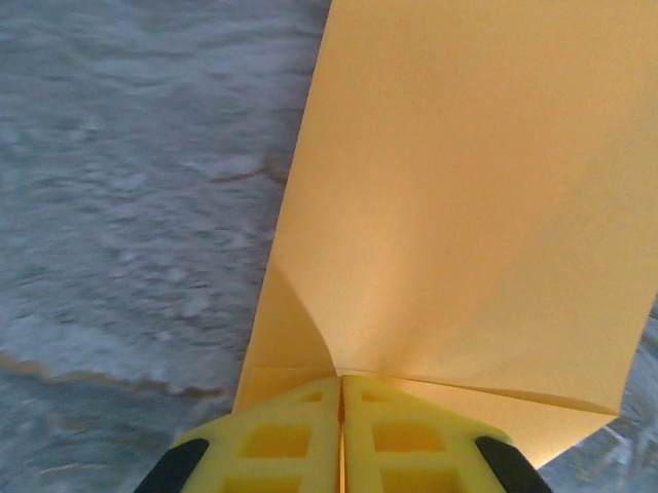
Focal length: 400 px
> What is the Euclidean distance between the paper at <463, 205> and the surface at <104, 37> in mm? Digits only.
78
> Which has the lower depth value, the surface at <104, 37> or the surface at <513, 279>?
surface at <104, 37>
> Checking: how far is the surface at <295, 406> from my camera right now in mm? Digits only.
74
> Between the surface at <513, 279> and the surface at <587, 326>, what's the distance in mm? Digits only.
26
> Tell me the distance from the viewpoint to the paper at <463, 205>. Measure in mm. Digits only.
89
